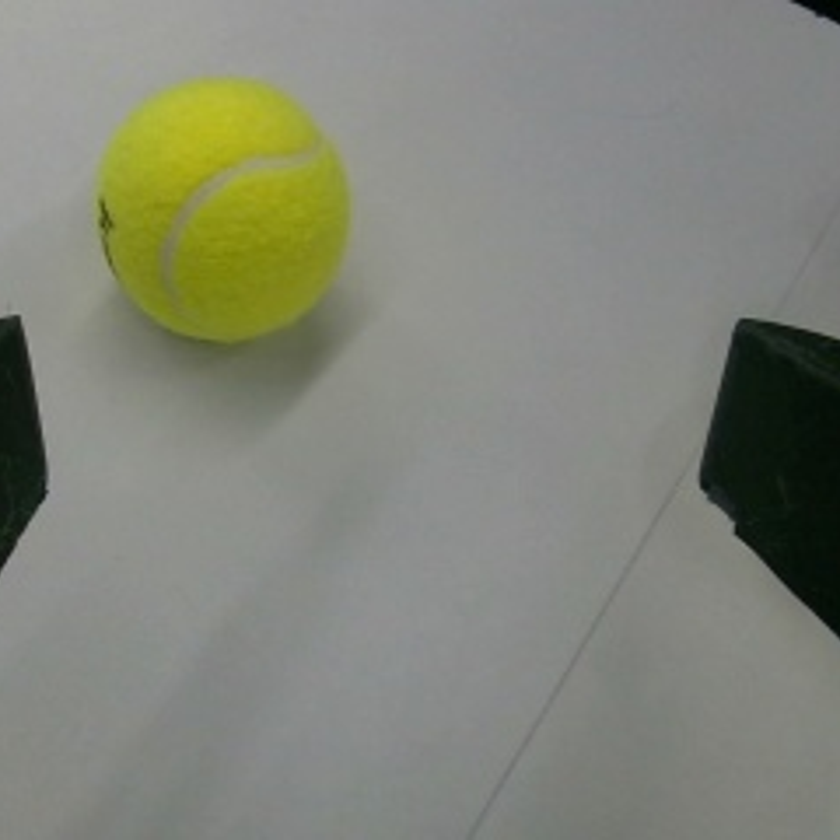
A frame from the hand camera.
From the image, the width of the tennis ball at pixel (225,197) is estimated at 0.060 metres.
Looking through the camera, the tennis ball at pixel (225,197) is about 0.170 metres away.
